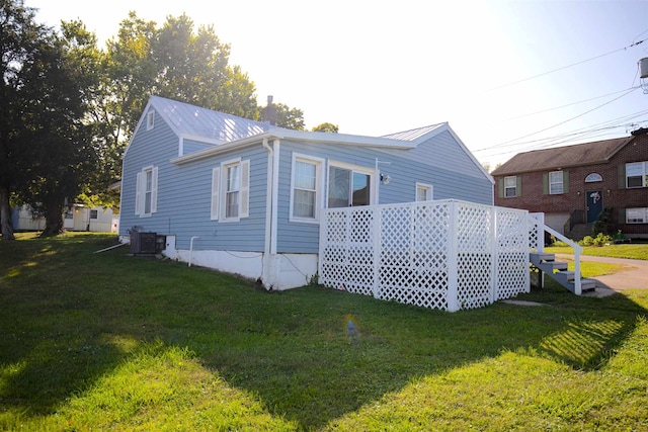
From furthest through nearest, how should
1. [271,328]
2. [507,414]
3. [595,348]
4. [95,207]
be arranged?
[95,207]
[271,328]
[595,348]
[507,414]

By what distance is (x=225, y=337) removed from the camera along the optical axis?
559 centimetres

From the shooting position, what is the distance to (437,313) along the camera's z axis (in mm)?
7035

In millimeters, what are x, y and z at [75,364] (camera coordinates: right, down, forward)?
(-2491, 1492, 4367)

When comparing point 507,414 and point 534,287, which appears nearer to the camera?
point 507,414

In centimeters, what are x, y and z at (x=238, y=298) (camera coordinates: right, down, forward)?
(-150, 146, 764)

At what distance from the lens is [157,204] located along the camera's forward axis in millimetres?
13648

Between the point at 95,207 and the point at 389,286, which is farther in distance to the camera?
the point at 95,207

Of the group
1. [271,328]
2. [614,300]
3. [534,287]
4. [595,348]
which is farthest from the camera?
[534,287]

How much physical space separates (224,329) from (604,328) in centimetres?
512

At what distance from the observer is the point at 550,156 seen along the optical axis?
2684 centimetres

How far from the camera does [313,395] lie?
3.72m

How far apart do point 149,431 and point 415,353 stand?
294 centimetres

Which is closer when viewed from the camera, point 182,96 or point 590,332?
point 590,332

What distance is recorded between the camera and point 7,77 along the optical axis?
17.6 m

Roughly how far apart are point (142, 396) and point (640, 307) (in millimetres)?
7417

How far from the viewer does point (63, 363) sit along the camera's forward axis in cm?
438

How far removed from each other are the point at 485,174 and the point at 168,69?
69.3 feet

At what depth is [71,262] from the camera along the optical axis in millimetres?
11562

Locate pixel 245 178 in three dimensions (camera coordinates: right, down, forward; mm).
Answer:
(-1740, -831, 9664)

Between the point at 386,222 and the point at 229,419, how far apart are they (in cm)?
560

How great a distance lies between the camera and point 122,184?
16.5 m

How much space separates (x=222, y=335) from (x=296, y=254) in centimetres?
363
